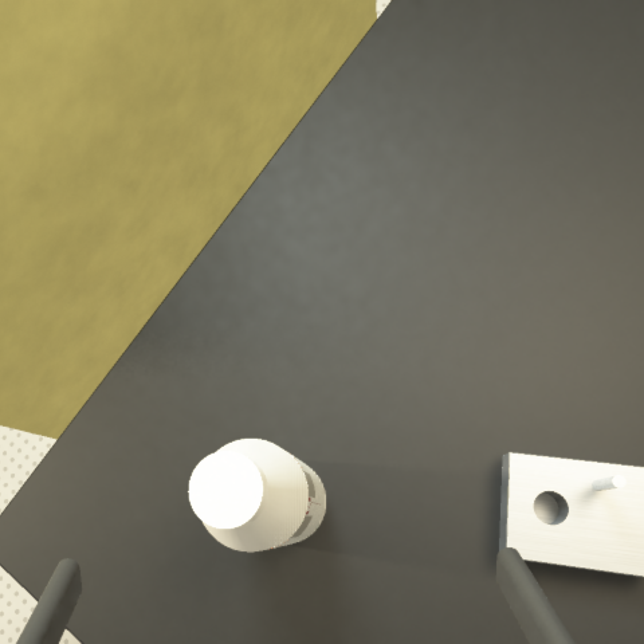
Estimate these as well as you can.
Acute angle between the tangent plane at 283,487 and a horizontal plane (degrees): 69°
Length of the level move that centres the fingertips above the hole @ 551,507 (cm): 11.2 centimeters
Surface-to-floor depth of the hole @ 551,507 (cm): 2.3 centimeters
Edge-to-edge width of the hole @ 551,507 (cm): 1.8 centimeters
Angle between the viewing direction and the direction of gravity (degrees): 17°
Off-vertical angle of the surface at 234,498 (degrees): 90°
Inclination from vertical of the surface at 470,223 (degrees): 90°
